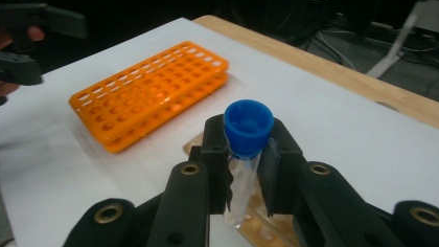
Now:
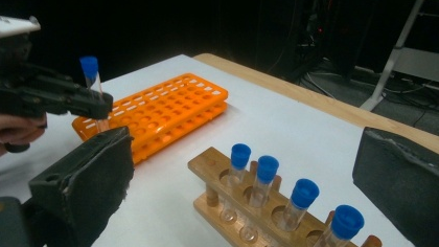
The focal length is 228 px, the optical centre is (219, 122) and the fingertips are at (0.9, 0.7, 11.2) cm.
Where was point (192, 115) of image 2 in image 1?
[192, 89]
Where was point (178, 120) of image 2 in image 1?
[177, 95]
